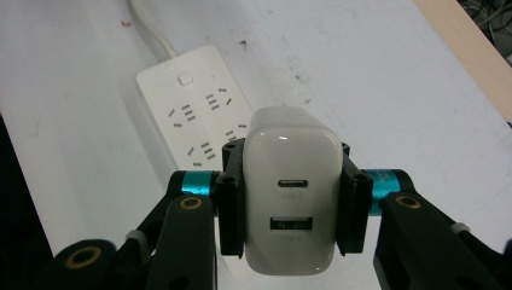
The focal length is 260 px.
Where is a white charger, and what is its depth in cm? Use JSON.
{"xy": [292, 148], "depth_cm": 8.0}
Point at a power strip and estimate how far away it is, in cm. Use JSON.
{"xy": [202, 111], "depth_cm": 25.0}
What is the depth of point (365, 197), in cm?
7.8
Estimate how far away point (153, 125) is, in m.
0.270
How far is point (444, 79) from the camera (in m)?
0.327
